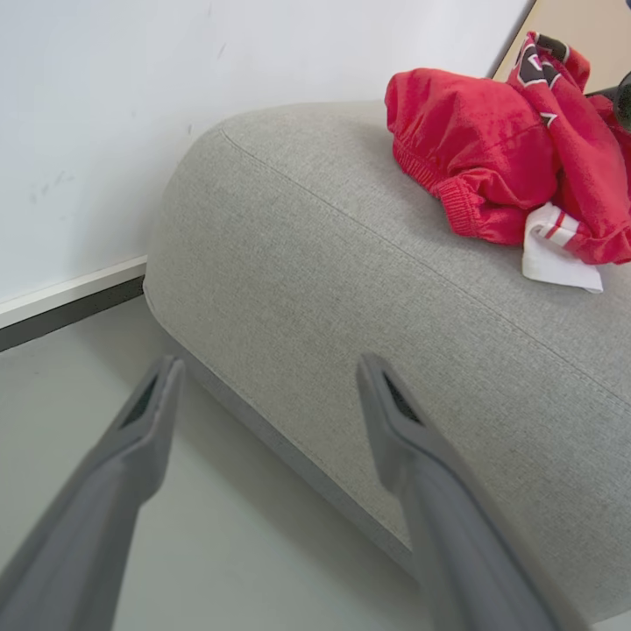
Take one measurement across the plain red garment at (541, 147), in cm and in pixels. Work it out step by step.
Real size ≈ 14.4 cm
Edge pixels: (449, 220), (605, 98)
Size in pixels = √((605 - 449)² + (220 - 98)²) = 198 px
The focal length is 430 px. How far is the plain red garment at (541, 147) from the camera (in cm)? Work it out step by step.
Distance = focal length · real size / size in pixels = 430 · 14.4 / 198 = 31.3 cm
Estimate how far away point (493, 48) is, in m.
1.249
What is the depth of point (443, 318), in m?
0.310
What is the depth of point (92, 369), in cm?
55.0
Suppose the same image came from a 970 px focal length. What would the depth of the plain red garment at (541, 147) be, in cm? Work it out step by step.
Distance = focal length · real size / size in pixels = 970 · 14.4 / 198 = 70.5 cm
